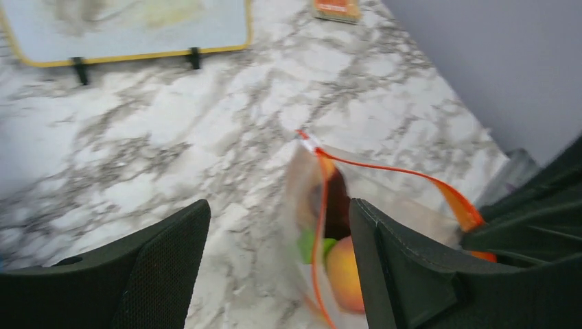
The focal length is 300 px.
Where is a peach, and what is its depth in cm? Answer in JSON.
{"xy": [342, 275], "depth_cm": 28.5}
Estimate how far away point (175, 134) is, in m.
0.419
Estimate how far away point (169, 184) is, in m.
0.395
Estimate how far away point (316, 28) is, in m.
0.580
